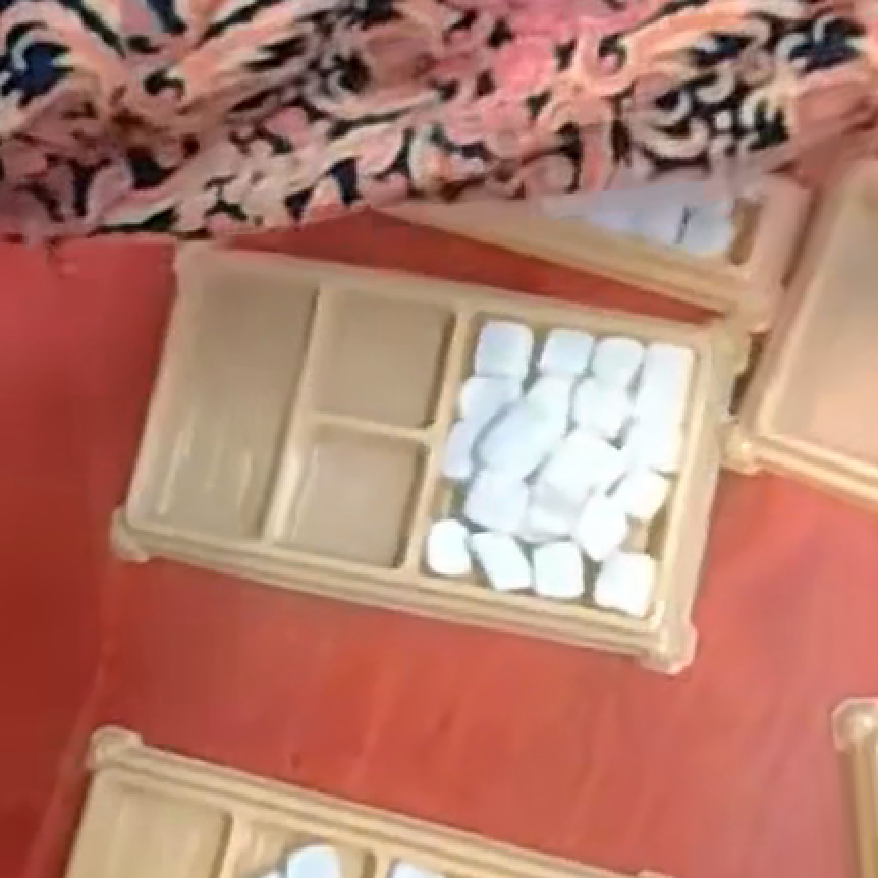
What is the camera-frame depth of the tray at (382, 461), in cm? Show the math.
Edges: (147, 405), (713, 506)
Real span parallel to the image plane ≈ 13.3 cm
Span in the image = √((713 - 147)² + (506 - 405)²) = 575 px
Focal length ≈ 1490 px
Distance = focal length × real span / span in the image = 1490 × 13.3 / 575 = 34.5 cm
